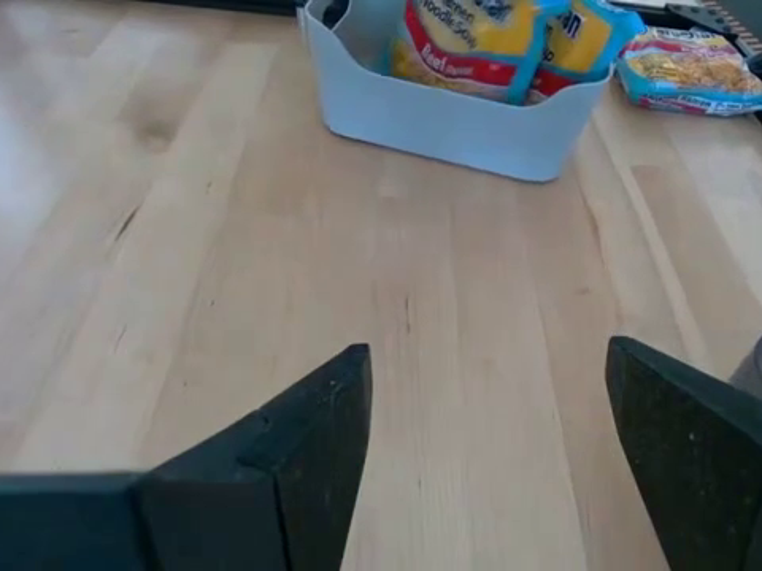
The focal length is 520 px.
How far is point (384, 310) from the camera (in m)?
0.277
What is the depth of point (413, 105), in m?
0.334
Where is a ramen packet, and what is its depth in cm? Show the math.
Location: (469, 42)
Edges: (389, 52), (542, 52)
Size in pixels = 542 - 389 = 153 px
Physical size ~ 10.6 cm
Distance from the camera = focal length * physical size / size in pixels = 520 * 10.6 / 153 = 36.0 cm
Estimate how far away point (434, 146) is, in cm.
35.7
